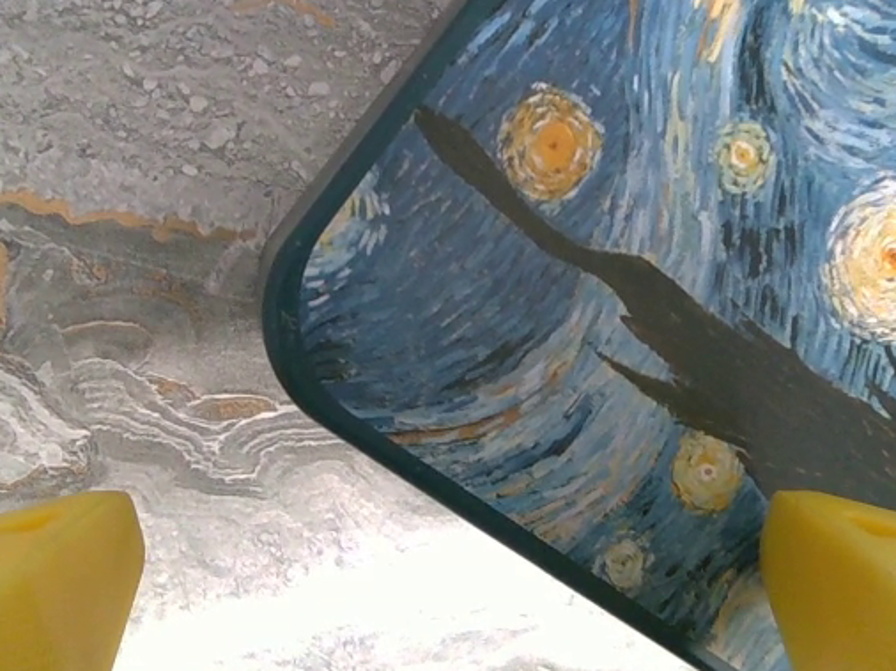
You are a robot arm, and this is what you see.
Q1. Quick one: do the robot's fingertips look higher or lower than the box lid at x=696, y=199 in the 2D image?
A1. lower

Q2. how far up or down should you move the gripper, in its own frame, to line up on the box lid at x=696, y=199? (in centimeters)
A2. 4.2 cm up

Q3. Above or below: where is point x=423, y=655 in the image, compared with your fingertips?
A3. below

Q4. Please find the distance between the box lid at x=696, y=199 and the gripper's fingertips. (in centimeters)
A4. 5.4 cm

